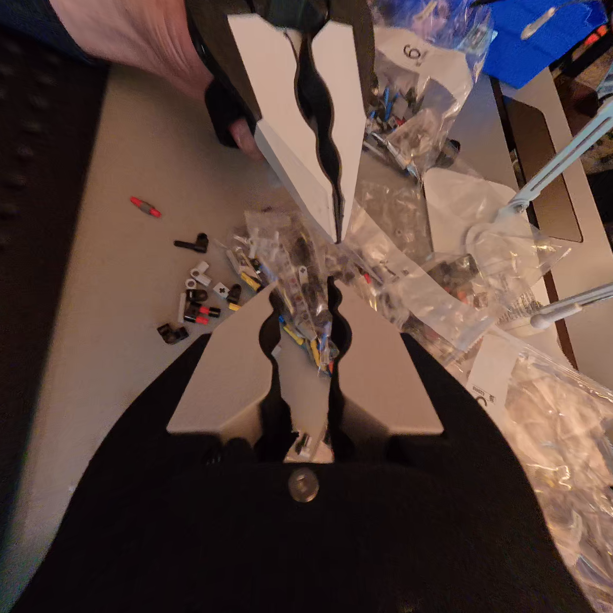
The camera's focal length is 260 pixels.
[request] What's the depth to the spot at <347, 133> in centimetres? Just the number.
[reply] 13
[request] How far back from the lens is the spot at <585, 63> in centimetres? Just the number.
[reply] 160
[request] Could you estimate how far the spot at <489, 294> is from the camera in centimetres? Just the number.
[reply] 27
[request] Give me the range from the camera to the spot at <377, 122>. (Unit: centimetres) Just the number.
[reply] 28
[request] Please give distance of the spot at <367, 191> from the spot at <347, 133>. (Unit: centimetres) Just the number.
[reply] 15
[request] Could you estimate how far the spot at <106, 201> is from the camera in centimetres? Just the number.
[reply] 20
